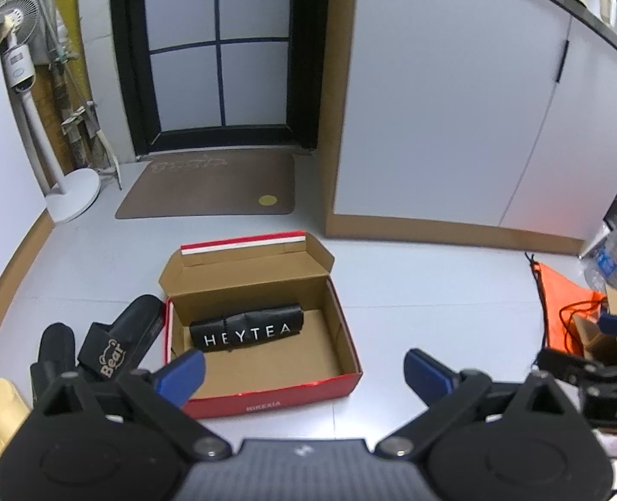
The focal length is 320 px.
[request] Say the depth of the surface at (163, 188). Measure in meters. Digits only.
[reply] 0.918
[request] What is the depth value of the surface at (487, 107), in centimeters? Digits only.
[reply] 51.9
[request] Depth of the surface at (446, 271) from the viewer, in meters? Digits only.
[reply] 0.724
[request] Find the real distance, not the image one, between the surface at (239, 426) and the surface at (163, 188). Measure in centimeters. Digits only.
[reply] 75.9
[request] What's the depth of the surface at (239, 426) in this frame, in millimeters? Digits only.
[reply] 447
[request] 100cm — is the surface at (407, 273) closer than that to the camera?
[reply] yes
